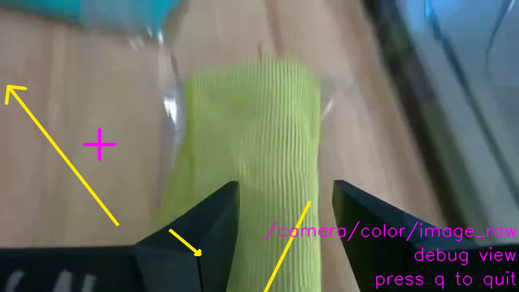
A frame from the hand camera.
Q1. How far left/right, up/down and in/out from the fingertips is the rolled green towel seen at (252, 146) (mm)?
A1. Left by 14 millimeters / up by 13 millimeters / forward by 18 millimeters

